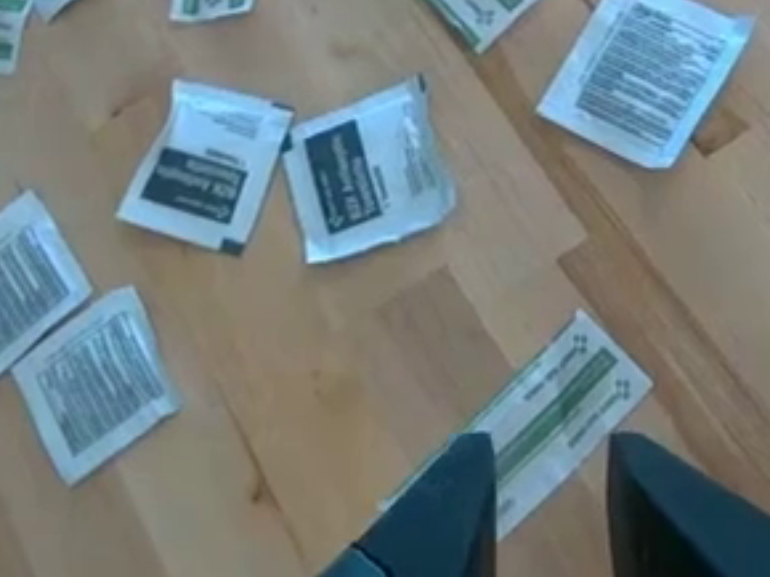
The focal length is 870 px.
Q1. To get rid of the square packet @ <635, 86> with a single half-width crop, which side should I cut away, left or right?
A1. right

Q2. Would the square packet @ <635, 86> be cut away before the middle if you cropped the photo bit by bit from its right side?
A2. yes

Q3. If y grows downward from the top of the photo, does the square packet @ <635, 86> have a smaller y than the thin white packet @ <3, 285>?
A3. yes

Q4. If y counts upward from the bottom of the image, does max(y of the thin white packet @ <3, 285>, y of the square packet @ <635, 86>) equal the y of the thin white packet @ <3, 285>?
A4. no

